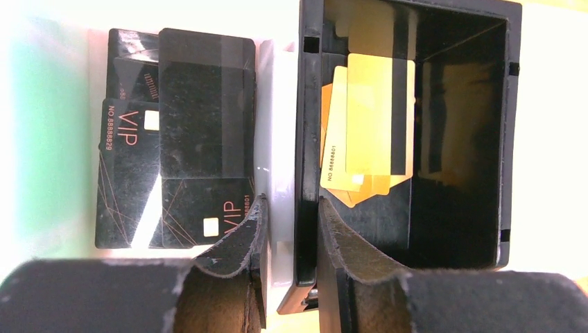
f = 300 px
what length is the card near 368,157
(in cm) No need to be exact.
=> Approx. 8 centimetres.
